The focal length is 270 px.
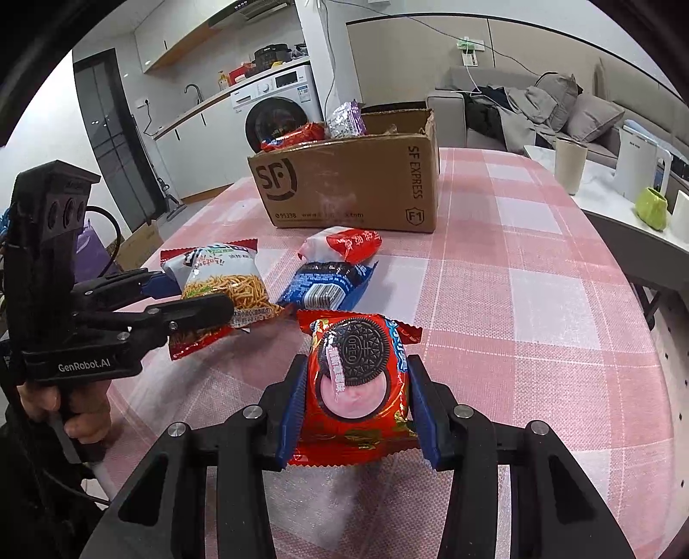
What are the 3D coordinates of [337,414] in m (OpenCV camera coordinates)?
(-0.008, 0.047, 0.099)

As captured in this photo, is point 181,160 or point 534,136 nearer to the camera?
point 534,136

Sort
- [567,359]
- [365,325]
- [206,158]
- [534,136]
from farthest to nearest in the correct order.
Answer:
[206,158] → [534,136] → [567,359] → [365,325]

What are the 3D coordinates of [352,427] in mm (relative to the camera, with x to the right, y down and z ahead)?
(-2, 52, 97)

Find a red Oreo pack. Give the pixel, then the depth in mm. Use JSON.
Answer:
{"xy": [355, 379], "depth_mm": 103}

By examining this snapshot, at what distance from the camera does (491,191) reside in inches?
13.51

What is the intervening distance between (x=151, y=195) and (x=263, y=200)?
3.007m

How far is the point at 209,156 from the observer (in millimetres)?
1972

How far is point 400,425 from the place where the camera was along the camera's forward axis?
98 millimetres

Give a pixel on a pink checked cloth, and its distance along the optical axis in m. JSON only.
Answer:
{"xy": [517, 301], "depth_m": 0.198}

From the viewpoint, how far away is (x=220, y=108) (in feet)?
5.182

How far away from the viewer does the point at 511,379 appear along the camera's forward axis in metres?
0.153

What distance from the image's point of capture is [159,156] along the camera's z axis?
203.8 cm

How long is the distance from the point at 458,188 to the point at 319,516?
16.66 inches

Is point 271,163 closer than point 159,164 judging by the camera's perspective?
Yes

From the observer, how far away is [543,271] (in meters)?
0.215

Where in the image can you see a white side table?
(603, 202)

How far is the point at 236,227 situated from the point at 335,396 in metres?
0.385

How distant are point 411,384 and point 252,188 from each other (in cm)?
58.9

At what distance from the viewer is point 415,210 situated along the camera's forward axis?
0.268 m
